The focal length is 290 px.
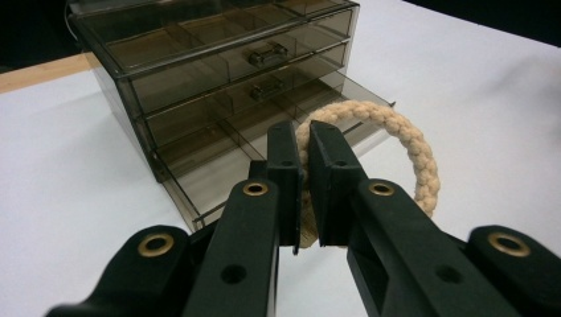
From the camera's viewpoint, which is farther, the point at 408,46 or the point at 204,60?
the point at 408,46

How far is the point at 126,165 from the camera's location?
0.27 meters

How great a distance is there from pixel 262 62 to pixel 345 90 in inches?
4.97

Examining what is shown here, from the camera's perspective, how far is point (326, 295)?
0.19 metres

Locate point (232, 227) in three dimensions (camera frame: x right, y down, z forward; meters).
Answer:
(-0.009, 0.014, 0.056)

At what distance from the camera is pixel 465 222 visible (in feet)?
0.76

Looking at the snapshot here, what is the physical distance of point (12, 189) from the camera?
246mm

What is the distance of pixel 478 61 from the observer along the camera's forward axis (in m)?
0.43

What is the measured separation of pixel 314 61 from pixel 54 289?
0.28 meters

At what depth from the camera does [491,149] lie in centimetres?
29.3

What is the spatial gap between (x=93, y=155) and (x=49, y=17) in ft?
6.21

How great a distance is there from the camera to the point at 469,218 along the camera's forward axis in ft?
0.77

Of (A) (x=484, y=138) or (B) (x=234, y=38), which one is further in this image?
(A) (x=484, y=138)

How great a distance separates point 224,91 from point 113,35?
12.9 cm

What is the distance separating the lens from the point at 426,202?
0.10m

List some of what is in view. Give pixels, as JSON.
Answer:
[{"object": "beige braided rope ring", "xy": [397, 141]}]

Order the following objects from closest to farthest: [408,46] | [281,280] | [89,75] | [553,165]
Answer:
[281,280] → [553,165] → [89,75] → [408,46]

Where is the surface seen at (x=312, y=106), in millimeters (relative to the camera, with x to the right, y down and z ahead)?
(37, -60, 329)
